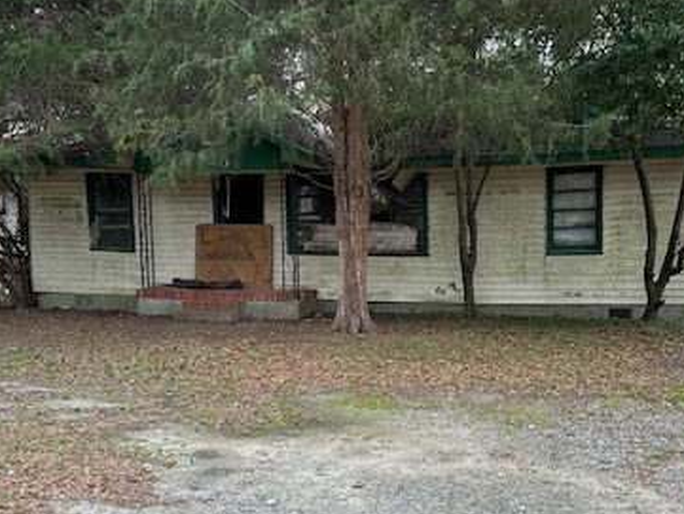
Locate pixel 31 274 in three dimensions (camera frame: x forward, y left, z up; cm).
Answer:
(1587, 585, -34)

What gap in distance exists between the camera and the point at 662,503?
436cm

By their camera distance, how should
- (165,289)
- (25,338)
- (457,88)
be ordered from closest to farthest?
(457,88) → (25,338) → (165,289)

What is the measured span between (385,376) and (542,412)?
80.4 inches

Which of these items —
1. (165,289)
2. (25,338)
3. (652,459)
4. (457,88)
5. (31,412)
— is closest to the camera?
(652,459)

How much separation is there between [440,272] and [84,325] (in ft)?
18.8

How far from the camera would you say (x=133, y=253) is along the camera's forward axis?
15092 millimetres

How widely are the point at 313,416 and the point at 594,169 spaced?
7.95m

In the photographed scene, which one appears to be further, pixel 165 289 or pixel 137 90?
pixel 165 289

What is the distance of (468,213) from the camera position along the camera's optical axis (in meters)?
12.9

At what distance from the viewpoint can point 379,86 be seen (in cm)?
825

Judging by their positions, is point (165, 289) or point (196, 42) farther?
point (165, 289)

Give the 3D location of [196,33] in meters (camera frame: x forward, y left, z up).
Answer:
(8.54, 1.46, 2.23)

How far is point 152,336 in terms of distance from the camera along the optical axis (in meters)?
11.5

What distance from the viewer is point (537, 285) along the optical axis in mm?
13261

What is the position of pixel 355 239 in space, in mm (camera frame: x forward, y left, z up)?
(10883, -178, 215)

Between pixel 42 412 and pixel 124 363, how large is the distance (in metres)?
2.43

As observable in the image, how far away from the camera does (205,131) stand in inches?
356

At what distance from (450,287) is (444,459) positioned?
8453mm

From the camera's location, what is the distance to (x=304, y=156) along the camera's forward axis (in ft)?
41.8

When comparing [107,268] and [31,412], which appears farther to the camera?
[107,268]

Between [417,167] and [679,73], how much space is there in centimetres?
454

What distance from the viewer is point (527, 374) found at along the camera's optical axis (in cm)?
824
